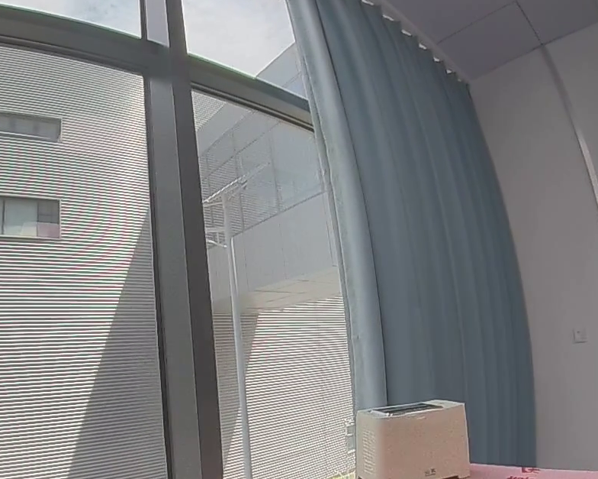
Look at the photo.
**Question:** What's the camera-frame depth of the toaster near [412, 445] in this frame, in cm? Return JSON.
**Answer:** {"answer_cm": 76.7}

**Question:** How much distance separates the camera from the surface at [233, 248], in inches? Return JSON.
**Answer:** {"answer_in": 49.3}

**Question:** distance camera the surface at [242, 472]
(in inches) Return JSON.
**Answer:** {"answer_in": 41.2}

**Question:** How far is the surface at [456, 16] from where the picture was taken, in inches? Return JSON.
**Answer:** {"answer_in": 99.2}

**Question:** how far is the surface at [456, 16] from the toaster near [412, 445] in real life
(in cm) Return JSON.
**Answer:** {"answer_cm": 267.1}

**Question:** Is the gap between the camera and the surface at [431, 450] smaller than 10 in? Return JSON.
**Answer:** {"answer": false}

